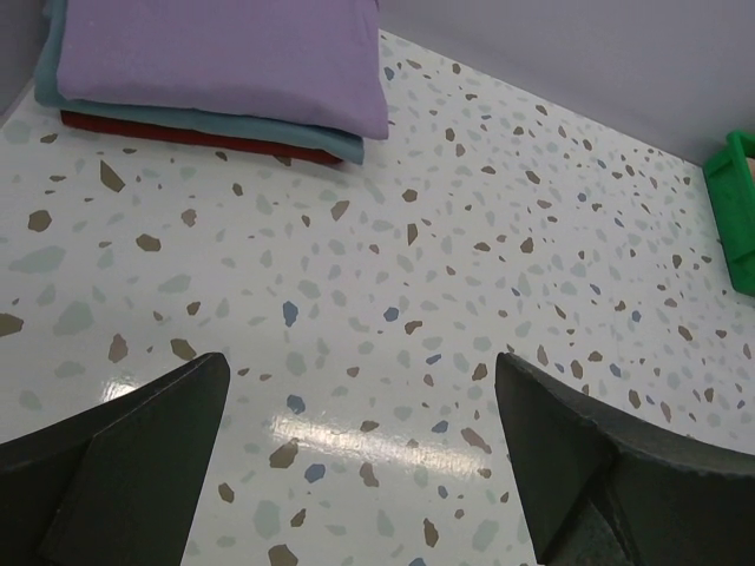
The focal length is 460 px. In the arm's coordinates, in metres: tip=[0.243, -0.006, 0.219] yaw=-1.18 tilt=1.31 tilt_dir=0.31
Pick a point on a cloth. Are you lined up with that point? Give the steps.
Cloth: pixel (297, 61)
Where the gripper would land if it went straight down: (276, 444)
Error right in the picture ~ -0.023 m, ignoring height (the point only appears right of the landing spot because of the viewpoint)
Error up in the picture ~ 0.299 m
Picture right, in the arm's axes = (cos(yaw), sin(yaw)) = (cos(-1.18), sin(-1.18)) = (0.381, -0.925)
Picture up, in the arm's axes = (-sin(yaw), cos(yaw)) = (0.925, 0.381)
Move = error right * picture right + error up * picture up = -0.023 * (0.381, -0.925) + 0.299 * (0.925, 0.381) = (0.268, 0.135) m
Target = tip + move = (0.243, -0.006) + (0.268, 0.135) = (0.511, 0.129) m
Length of the move = sqrt(0.268**2 + 0.135**2) = 0.300 m
Lined up (within 0.02 m)? 0.300 >= 0.02, so no
